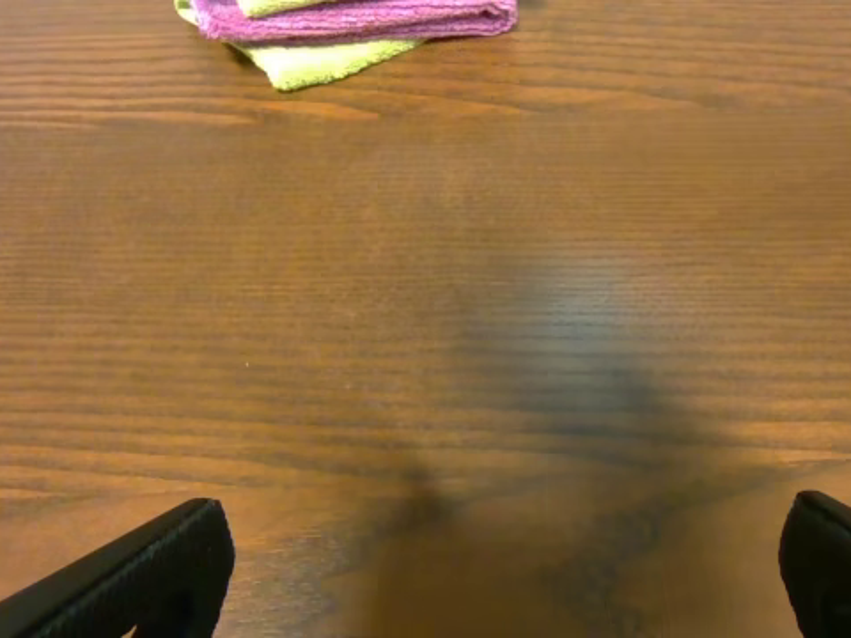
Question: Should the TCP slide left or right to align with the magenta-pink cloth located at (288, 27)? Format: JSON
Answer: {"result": "left"}

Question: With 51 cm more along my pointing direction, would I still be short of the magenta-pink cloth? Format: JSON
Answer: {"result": false}

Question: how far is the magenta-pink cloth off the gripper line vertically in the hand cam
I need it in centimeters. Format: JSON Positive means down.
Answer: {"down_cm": -7.8}

